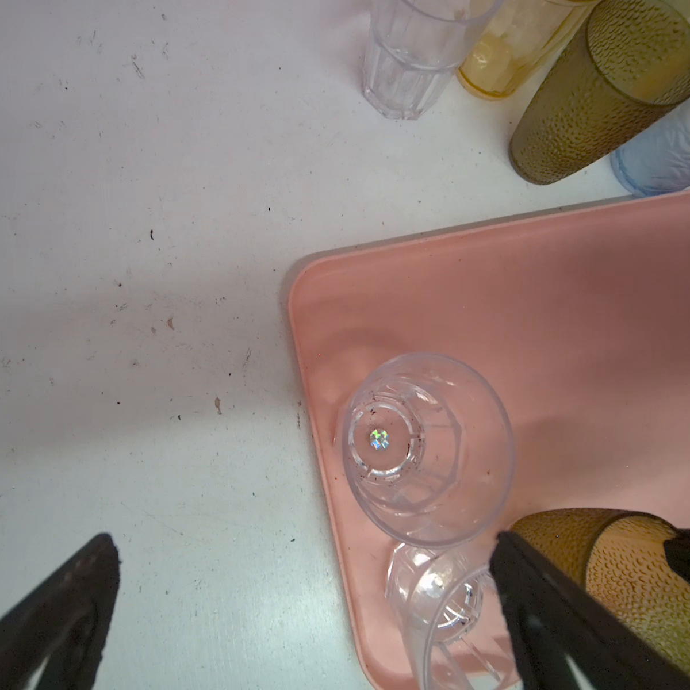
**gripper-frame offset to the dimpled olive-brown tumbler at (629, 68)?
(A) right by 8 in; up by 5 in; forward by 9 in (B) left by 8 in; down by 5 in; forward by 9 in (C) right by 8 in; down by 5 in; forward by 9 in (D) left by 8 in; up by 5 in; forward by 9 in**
(A)

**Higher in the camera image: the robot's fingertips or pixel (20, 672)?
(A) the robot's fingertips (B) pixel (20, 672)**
(A)

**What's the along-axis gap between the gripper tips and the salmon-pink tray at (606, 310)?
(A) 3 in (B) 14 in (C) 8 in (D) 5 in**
(C)

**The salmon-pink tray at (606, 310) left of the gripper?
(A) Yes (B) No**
(B)

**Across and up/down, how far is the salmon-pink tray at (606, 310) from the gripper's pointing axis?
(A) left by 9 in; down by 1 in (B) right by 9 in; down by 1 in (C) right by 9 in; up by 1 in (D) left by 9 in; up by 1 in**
(B)

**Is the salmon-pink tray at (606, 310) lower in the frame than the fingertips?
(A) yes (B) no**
(B)

